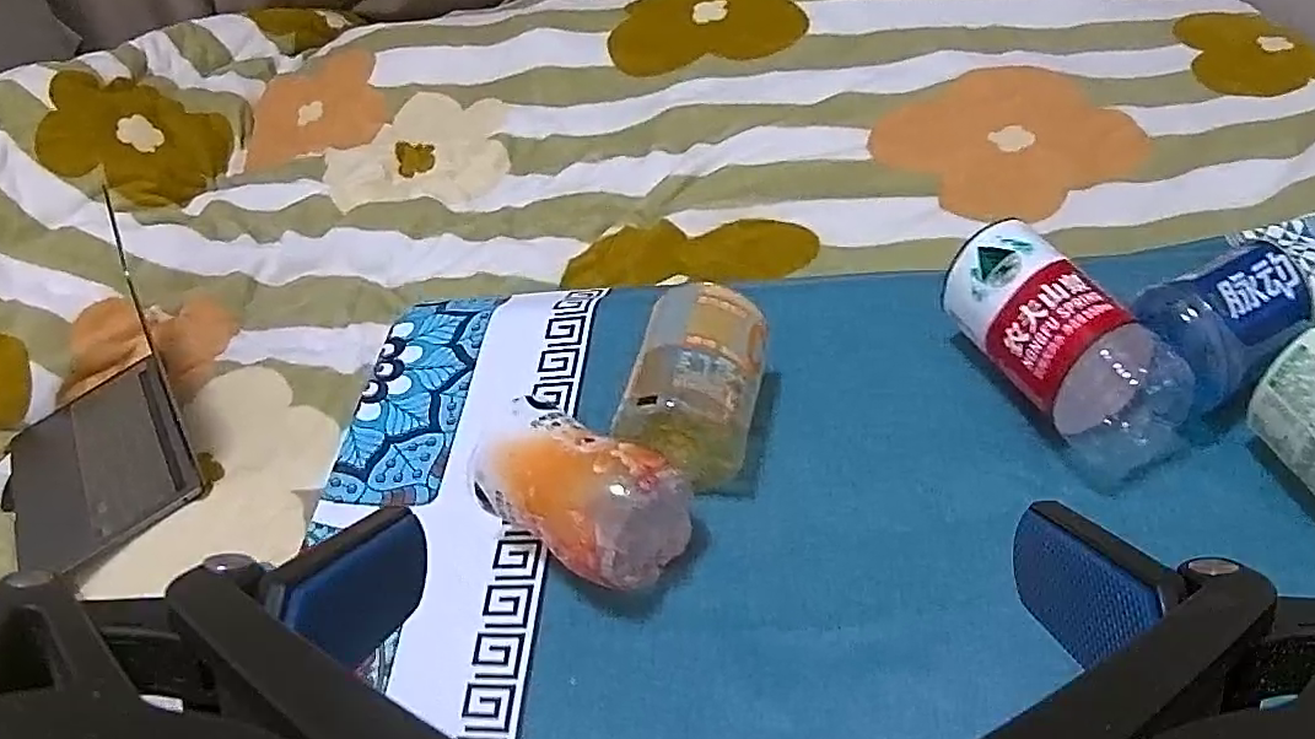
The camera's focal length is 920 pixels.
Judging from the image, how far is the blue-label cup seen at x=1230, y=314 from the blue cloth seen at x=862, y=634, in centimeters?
21.3

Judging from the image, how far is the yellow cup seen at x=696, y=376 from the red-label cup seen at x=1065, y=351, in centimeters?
15.7

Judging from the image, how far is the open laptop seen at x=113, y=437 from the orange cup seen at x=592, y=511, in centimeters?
68.6

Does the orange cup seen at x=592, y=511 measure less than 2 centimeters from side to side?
No

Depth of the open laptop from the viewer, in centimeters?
75.4

